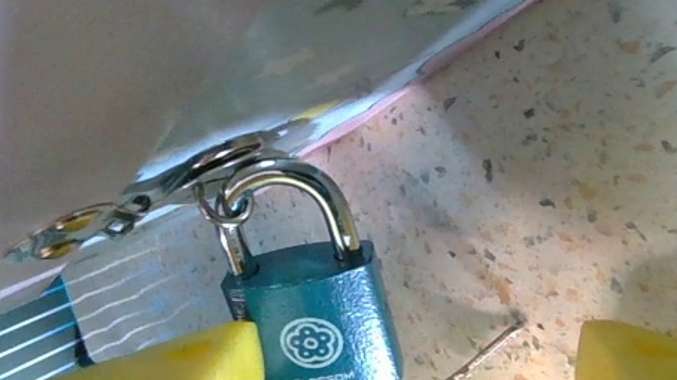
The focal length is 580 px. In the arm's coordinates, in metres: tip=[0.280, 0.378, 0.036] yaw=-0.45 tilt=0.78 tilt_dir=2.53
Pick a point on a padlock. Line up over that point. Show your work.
Padlock: at (307, 325)
Spot straight below the gripper: (506, 283)
Offset right in the image ≈ -0.013 m
Offset up in the image ≈ 0.004 m
Image right, in the arm's axes = (cos(yaw), sin(yaw)) = (cos(-0.45), sin(-0.45)) = (0.900, -0.435)
Image up, in the arm's axes = (-sin(yaw), cos(yaw)) = (0.435, 0.900)
Move = offset right · image right + offset up · image up = -0.013 · (0.900, -0.435) + 0.004 · (0.435, 0.900) = (-0.010, 0.009) m
New position = tip + move = (0.280, 0.378) + (-0.010, 0.009) = (0.270, 0.387) m
Distance to move = √((-0.010)² + 0.009²) = 0.013 m
Lined up before moving (within 0.02 m)? 0.013 < 0.02, so yes
